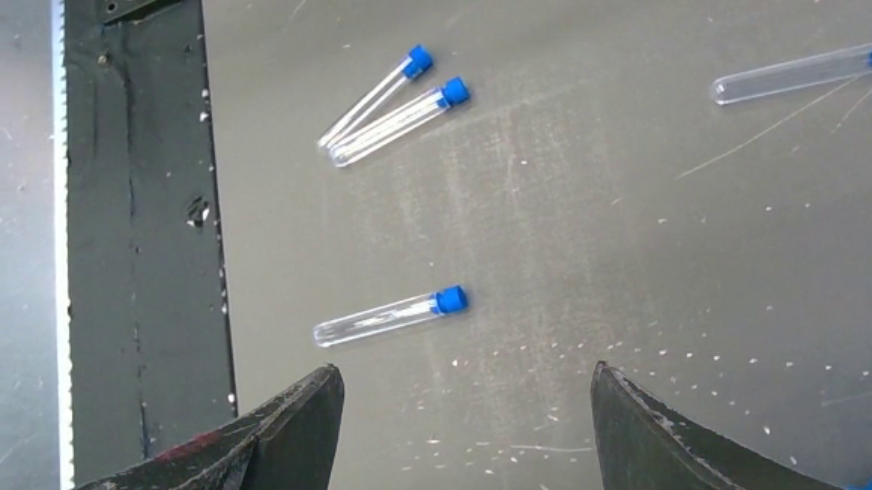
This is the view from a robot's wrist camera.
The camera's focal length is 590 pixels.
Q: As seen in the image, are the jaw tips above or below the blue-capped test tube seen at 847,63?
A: below
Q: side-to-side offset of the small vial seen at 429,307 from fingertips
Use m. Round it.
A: left 0.02 meters
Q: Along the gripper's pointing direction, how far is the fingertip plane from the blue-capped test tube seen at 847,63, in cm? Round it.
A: 18 centimeters
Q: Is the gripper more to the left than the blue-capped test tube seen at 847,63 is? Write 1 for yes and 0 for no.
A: 1
